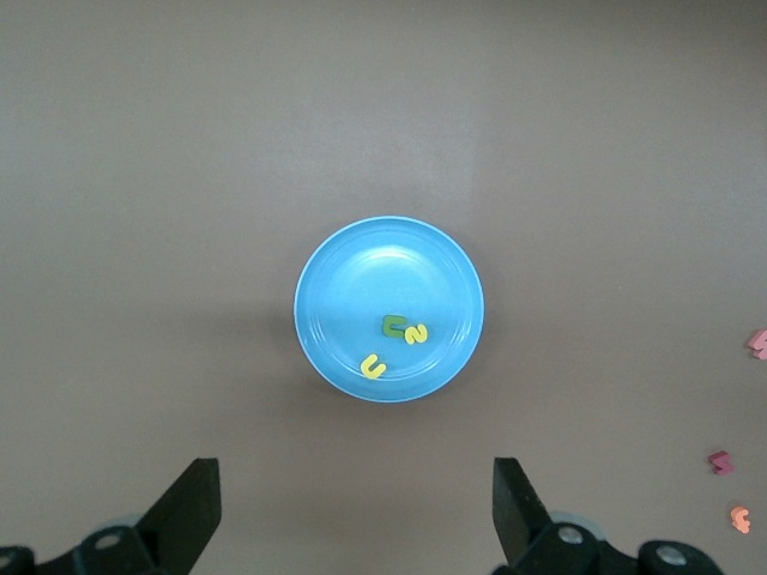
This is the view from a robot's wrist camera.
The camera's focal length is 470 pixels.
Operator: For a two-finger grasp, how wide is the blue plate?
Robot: 0.197 m.
